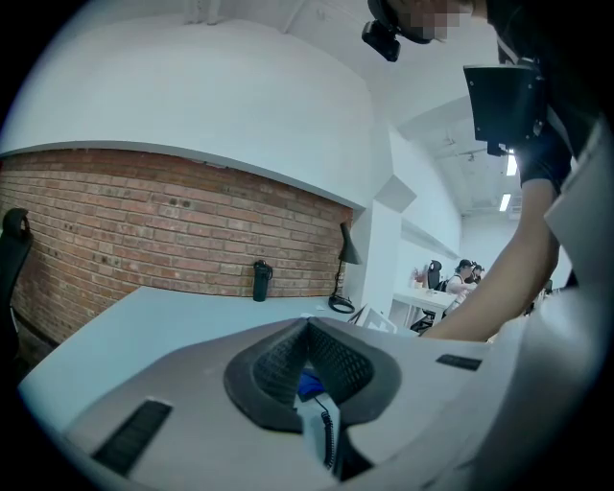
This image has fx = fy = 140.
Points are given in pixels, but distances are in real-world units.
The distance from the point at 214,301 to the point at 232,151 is 0.705 meters.
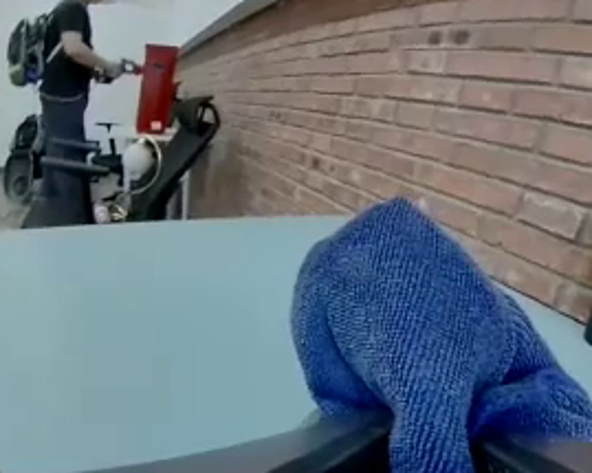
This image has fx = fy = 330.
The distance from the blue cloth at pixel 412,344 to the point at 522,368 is 0.039 meters.
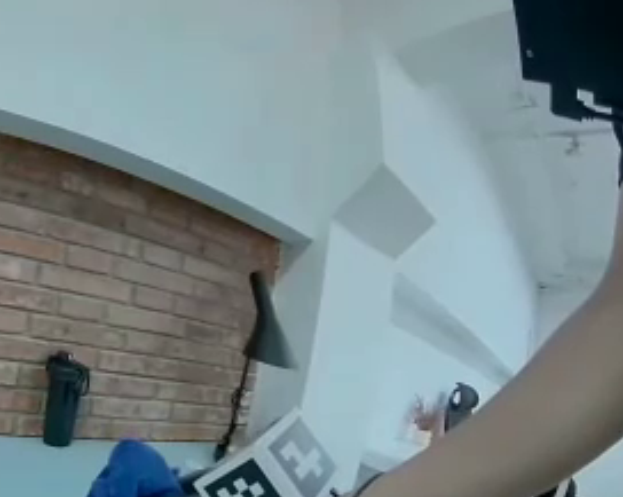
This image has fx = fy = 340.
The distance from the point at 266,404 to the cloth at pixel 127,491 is 0.824 meters.
